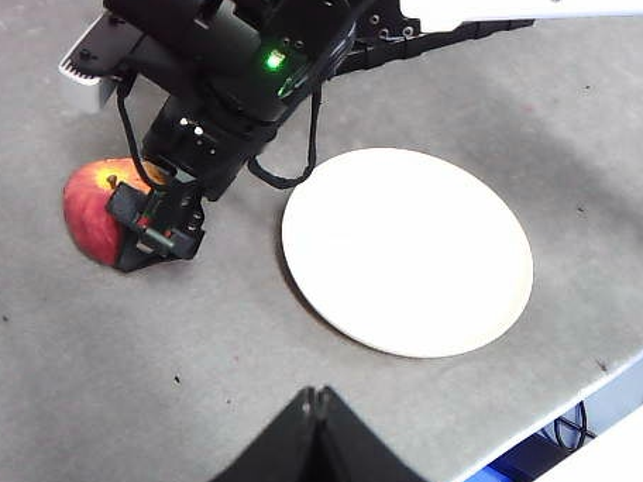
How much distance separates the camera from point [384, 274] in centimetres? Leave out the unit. 49.9
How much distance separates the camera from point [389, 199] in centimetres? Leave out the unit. 54.6
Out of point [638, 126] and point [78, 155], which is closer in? point [78, 155]
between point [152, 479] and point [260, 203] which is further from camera point [260, 203]
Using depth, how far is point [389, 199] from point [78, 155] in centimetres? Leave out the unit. 26.0
